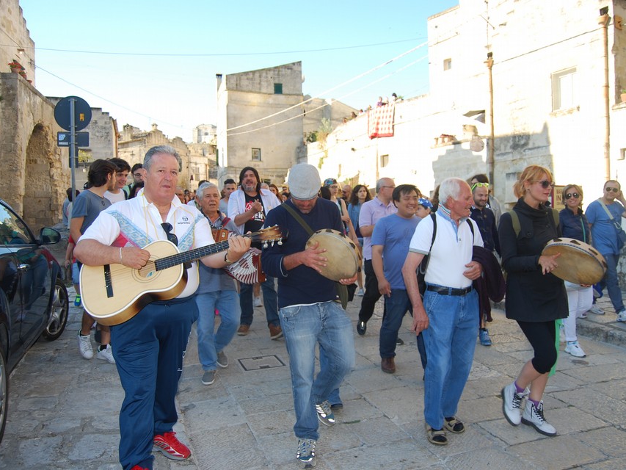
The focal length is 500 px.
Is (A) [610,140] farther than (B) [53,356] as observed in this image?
Yes

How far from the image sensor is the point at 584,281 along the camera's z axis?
359cm

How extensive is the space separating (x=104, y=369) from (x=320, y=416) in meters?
2.49

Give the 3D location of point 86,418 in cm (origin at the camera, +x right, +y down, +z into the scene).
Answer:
(-177, 143, 386)

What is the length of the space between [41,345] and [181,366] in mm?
3472

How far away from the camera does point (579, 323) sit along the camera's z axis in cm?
671

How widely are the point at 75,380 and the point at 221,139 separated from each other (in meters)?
32.3

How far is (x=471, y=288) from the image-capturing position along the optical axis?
3652mm

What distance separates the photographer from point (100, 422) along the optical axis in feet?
12.4

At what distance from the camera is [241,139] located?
33841 millimetres

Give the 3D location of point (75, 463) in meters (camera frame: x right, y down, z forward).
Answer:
(-1.53, 1.47, 3.17)

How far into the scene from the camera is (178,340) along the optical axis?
313 cm

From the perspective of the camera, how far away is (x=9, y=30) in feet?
57.9

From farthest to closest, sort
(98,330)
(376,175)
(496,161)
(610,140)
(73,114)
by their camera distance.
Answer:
(376,175), (496,161), (610,140), (73,114), (98,330)

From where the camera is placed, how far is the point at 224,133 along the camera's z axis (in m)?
34.3

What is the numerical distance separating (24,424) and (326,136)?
2606 cm

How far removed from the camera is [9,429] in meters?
3.59

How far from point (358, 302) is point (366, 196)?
6.58 feet

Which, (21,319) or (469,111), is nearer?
(21,319)

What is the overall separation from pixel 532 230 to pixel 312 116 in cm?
3281

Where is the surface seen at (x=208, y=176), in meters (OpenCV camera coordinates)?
(-11.16, -6.20, 52.79)

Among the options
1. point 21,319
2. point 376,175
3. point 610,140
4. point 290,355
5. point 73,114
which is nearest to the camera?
point 290,355

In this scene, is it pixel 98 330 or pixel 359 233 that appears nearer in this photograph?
pixel 98 330
